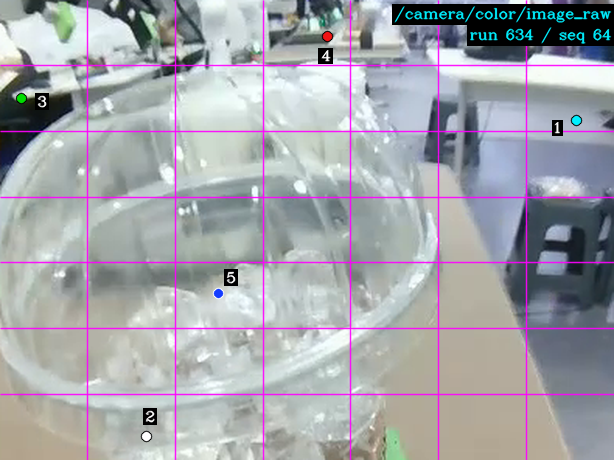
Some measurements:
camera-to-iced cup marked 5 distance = 0.3ft.
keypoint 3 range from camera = 7.6ft.
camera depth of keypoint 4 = 8.6ft.
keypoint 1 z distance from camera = 15.1ft.
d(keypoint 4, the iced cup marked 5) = 8.9ft.
